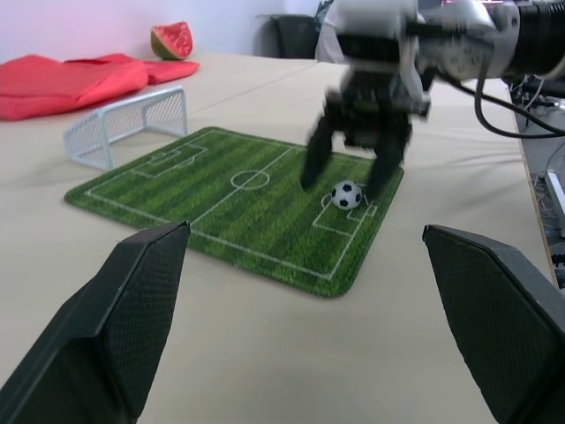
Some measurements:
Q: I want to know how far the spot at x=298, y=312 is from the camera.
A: 18.2 centimetres.
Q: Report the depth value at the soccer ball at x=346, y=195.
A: 26.0 centimetres.
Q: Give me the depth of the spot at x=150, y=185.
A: 29.0 centimetres.
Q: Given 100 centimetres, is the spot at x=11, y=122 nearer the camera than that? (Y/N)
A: Y.
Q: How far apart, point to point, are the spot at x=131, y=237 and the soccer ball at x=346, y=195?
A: 19.9 centimetres.
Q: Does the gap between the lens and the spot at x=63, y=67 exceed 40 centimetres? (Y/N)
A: Y.
